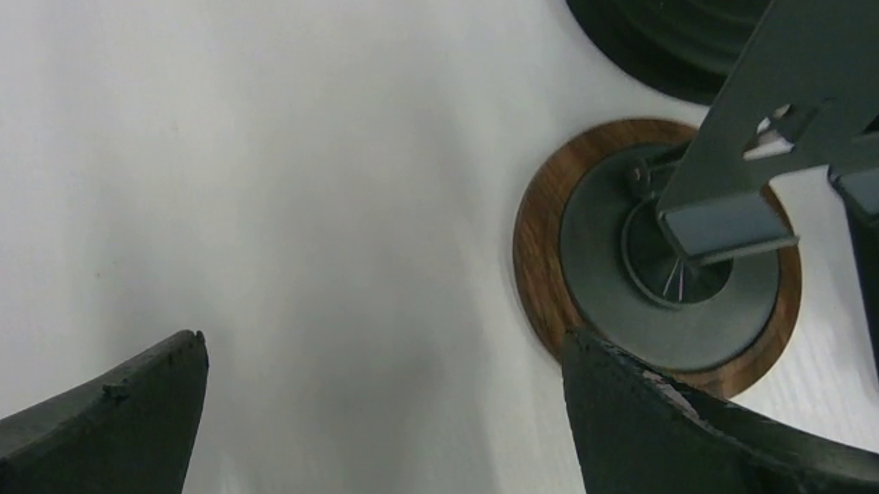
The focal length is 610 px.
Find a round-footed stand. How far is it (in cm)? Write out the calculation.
Pixel: (703, 321)
Edge pixels: (519, 216), (799, 283)
Size in the image = √((799 - 519)² + (283 - 216)²) = 288 px
True size ≈ 9.2 cm
Depth = focal length · true size / size in the image = 610 · 9.2 / 288 = 19.5 cm
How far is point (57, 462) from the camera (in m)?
0.081
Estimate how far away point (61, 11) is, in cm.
19.1
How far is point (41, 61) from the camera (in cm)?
18.7
